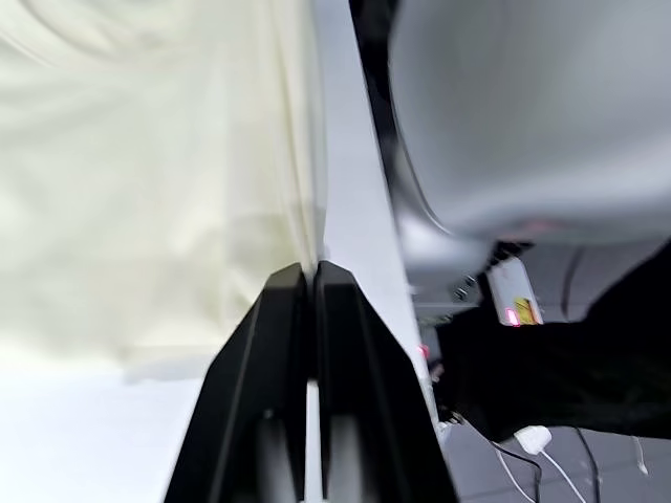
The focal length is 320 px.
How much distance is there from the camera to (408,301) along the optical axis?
0.543ft

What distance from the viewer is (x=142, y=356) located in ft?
0.398

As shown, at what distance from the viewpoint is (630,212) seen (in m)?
0.144

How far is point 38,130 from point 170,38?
0.082 m

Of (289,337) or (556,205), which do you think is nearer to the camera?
(289,337)

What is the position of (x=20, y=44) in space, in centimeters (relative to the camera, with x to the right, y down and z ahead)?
(-17.1, -12.1, 16.5)

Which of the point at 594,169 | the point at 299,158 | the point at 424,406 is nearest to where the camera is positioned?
the point at 424,406

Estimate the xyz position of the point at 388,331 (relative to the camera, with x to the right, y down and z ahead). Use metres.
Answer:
(0.011, 0.014, 0.066)

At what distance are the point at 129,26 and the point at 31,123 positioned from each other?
0.250 ft

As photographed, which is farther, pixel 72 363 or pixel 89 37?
pixel 89 37

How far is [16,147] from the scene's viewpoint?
145 mm

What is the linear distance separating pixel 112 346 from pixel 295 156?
0.327 ft

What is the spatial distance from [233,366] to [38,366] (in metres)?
0.112

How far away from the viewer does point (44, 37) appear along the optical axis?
0.168 meters

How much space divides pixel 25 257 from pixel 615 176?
25.0 cm

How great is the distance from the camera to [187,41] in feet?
0.547

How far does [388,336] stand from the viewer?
0.213 feet

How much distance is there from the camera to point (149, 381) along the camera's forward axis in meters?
0.121

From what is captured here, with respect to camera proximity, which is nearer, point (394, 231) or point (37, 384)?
point (37, 384)

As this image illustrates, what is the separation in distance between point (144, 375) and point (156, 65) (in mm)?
162

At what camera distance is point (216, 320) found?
0.115 meters

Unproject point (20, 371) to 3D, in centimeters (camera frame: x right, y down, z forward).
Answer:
(-12.1, 4.0, 12.0)

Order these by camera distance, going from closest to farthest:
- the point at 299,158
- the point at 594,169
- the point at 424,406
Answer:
1. the point at 424,406
2. the point at 299,158
3. the point at 594,169
